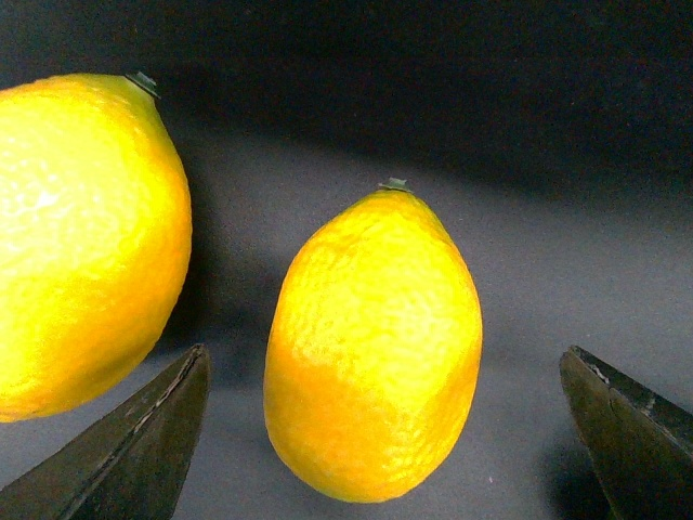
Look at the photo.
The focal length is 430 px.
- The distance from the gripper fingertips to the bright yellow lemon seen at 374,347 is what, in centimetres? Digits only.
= 1.0
